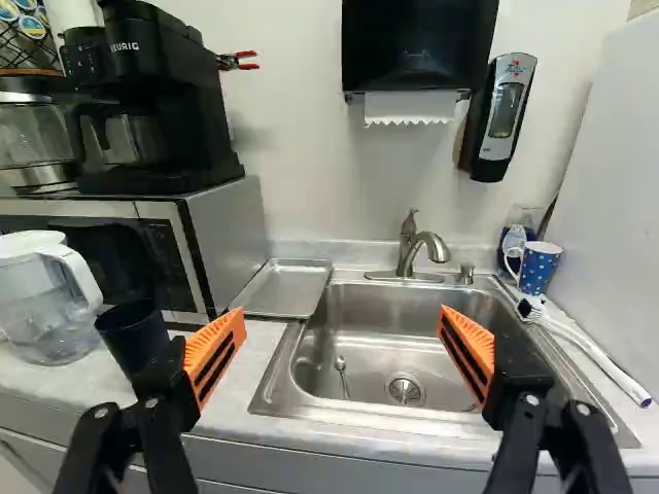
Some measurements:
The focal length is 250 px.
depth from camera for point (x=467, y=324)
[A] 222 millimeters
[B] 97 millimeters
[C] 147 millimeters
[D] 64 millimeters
C

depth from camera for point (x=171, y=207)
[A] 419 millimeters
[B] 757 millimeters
A

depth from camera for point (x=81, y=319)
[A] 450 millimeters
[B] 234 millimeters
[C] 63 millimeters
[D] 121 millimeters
A

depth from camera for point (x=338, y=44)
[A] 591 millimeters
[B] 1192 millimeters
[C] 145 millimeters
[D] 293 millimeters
A

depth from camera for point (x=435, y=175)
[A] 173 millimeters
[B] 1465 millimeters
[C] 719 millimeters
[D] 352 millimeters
C

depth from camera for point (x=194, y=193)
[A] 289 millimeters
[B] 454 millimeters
B

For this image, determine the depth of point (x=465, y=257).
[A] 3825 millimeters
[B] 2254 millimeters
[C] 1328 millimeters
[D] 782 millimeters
D

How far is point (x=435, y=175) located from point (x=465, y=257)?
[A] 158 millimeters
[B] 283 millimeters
B

